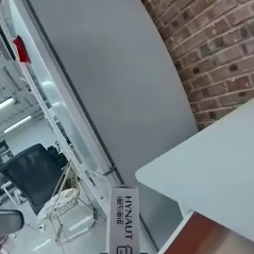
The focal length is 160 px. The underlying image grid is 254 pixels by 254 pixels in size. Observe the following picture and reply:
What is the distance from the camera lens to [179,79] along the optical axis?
2.660 ft

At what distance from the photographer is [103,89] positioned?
0.638 metres

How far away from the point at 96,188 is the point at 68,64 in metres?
0.842

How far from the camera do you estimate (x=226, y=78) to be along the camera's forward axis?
660 mm

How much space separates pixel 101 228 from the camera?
1.334m

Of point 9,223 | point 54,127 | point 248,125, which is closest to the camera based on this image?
point 9,223

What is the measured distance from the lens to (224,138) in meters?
0.300

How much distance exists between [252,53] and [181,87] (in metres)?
0.356

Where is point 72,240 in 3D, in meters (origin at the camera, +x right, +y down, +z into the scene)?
(-0.589, 1.159, 1.344)

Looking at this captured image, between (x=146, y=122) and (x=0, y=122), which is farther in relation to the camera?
(x=0, y=122)

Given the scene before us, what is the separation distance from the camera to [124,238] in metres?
0.088

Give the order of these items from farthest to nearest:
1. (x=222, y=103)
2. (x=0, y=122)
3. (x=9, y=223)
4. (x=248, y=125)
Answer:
1. (x=0, y=122)
2. (x=222, y=103)
3. (x=248, y=125)
4. (x=9, y=223)

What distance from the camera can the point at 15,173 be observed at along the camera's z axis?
1.248 meters

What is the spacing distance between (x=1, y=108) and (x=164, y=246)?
15.126 ft

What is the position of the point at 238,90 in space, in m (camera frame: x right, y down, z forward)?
(0.466, -0.179, 0.634)

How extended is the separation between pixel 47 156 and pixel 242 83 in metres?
1.492

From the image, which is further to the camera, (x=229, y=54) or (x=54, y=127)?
(x=54, y=127)

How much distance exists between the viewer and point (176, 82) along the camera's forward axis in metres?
0.801

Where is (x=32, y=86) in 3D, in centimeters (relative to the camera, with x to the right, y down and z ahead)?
(-62.9, -30.4, 104.1)

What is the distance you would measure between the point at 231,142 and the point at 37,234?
2.604m

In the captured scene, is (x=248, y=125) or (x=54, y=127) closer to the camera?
(x=248, y=125)

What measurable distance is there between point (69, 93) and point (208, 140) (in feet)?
1.564

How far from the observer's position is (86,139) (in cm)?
58.7
